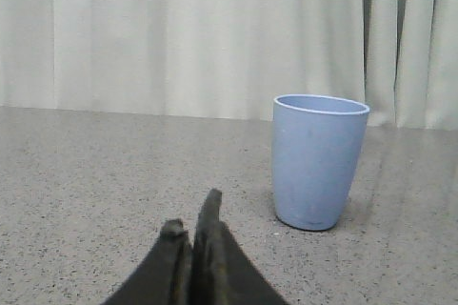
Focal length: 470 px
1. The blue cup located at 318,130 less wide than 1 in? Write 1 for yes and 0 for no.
0
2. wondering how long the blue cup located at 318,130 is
about 4.8 in
